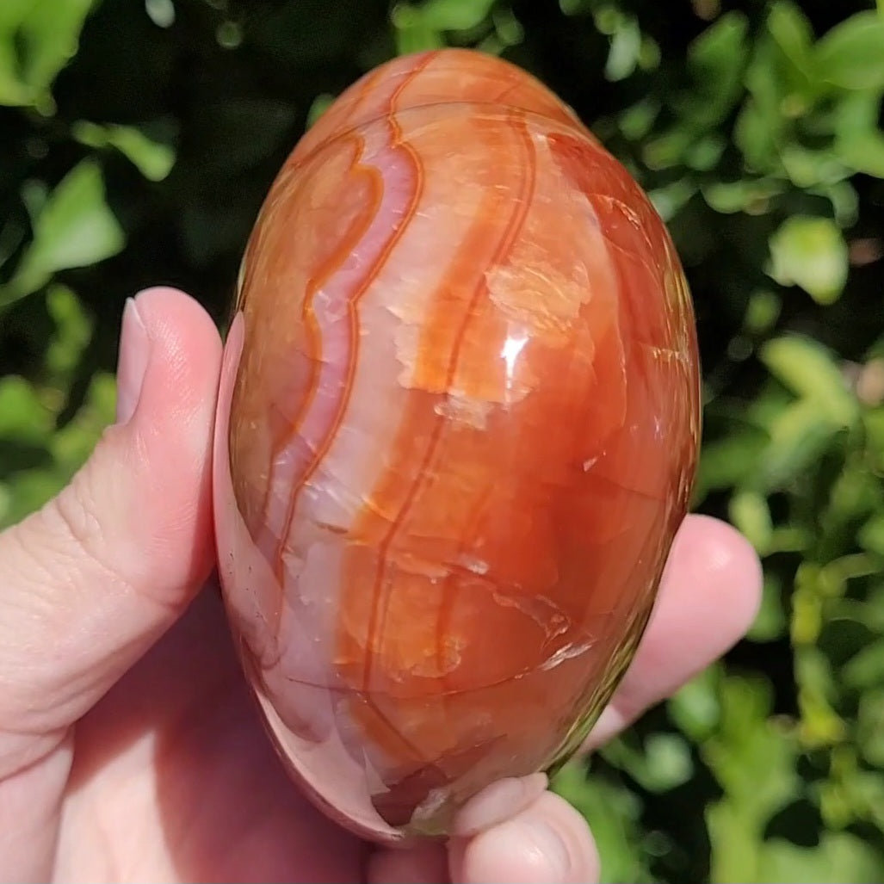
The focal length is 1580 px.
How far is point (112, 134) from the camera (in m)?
0.21
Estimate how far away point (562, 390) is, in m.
0.17
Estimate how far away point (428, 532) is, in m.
0.17
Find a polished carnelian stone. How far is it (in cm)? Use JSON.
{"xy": [448, 437], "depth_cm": 16.5}
